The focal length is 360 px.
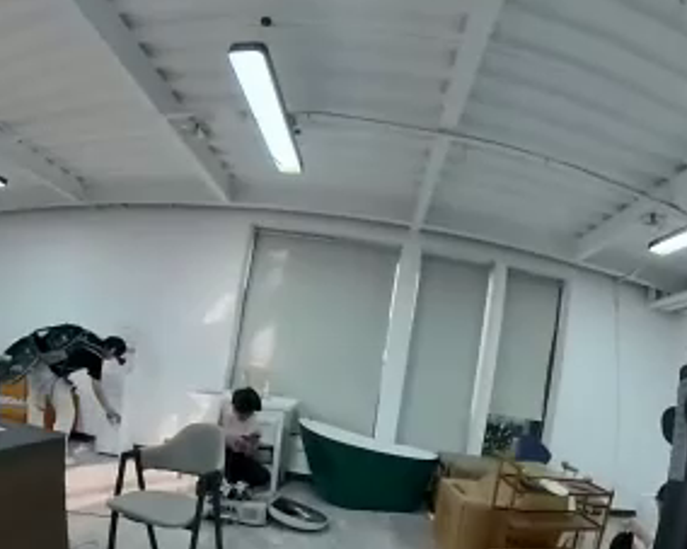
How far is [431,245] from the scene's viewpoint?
386.9 cm

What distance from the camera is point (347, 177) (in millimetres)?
3503

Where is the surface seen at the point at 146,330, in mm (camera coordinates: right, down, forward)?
(-2117, 494, 3749)

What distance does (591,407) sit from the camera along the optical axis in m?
3.177

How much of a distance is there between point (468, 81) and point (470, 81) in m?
0.012

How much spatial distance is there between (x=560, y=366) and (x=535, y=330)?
1.575ft

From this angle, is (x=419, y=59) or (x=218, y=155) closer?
(x=419, y=59)

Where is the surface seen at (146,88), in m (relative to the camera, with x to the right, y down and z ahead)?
(-1.266, -1.268, 2.328)

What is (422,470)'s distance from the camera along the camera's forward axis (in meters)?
2.708

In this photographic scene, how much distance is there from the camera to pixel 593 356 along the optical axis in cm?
334.1

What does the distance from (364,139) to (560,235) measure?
2.208m

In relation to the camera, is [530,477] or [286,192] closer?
[530,477]

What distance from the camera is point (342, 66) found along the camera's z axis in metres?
2.239

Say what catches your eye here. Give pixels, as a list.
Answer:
- handle (671, 526)

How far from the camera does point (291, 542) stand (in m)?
1.879

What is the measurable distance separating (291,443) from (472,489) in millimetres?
1846

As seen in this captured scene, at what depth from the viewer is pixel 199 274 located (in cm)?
391.5

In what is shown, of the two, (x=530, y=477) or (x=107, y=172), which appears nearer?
(x=530, y=477)
